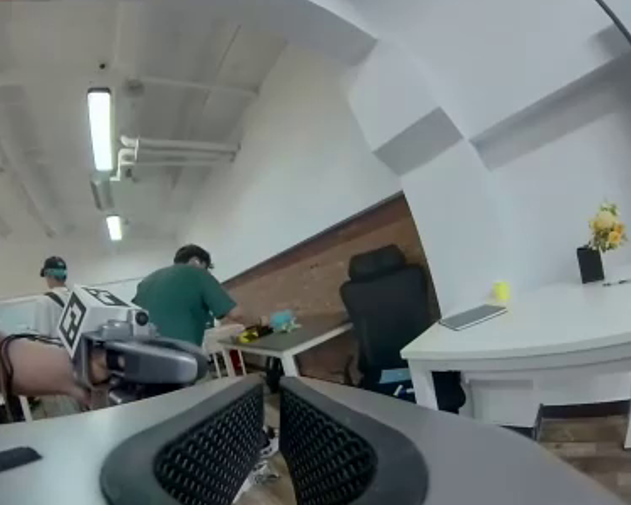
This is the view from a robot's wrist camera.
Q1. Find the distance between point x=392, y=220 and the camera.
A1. Looks like 163.4 cm.

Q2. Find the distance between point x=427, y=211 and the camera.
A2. Looks like 126.9 cm.

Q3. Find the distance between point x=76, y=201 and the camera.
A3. Looks like 295.3 cm.

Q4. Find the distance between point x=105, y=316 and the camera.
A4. Looks like 21.1 cm.

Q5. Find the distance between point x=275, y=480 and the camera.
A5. Looks like 110.2 cm.

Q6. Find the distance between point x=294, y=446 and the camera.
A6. Looks like 9.0 cm.

